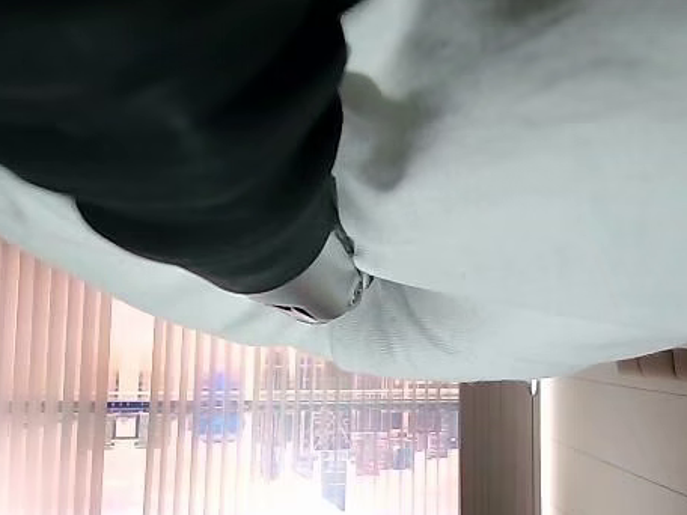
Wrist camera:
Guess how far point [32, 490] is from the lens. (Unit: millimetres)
Around 1653 millimetres
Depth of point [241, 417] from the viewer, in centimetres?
Around 174.3 centimetres
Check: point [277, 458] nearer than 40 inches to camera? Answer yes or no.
No
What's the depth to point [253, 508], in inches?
Around 67.3 inches
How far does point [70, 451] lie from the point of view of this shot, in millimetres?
Around 1680 millimetres
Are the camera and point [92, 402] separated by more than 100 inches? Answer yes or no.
No
